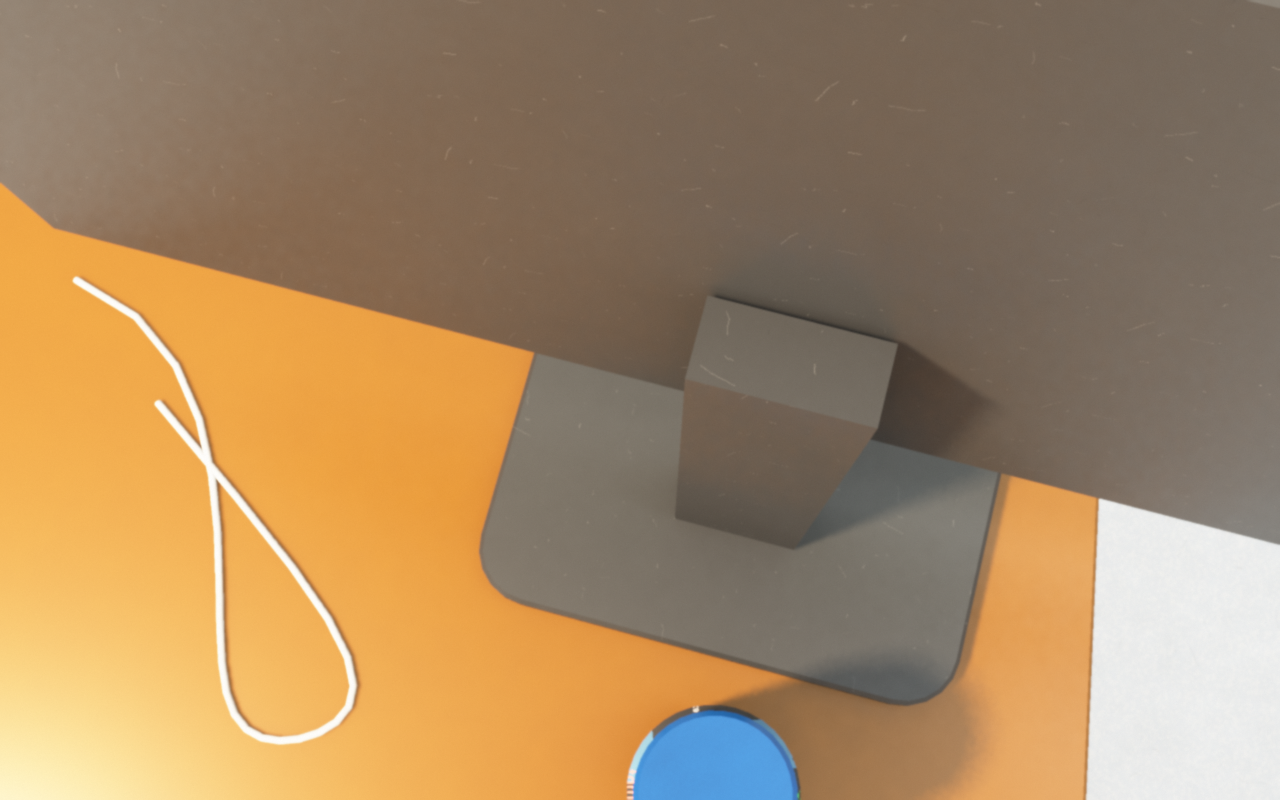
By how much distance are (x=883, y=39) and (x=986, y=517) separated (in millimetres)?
455

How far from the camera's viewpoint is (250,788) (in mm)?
680

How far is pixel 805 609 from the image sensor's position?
68.4 centimetres

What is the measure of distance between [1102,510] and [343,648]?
1.110 m

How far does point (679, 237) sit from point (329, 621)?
14.14 inches

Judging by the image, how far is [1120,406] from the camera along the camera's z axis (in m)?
0.439

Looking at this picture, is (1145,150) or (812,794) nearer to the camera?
(1145,150)

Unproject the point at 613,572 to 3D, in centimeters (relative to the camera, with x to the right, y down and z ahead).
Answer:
(-1.2, 7.7, 68.9)

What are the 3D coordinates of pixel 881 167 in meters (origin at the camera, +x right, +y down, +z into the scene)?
(0.050, -0.048, 0.320)

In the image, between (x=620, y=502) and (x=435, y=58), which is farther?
(x=620, y=502)

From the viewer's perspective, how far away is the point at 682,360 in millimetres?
522

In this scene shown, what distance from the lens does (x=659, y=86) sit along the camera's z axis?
0.310 m

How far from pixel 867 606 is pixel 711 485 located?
0.137m

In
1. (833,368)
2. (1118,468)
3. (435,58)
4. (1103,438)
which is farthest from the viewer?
(1118,468)

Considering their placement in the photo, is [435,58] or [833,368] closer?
[435,58]

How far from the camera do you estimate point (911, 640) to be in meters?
0.681

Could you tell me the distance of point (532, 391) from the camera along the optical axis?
707mm

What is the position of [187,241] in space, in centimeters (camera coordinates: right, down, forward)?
(-16.0, -5.6, 54.5)

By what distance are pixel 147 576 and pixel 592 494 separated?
0.674 ft

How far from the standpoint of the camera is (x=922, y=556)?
689 mm

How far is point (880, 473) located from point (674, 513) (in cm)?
9.5

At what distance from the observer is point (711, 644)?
681 millimetres

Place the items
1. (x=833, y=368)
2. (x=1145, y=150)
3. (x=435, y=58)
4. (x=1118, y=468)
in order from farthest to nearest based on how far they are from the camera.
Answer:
(x=1118, y=468) > (x=833, y=368) > (x=435, y=58) > (x=1145, y=150)
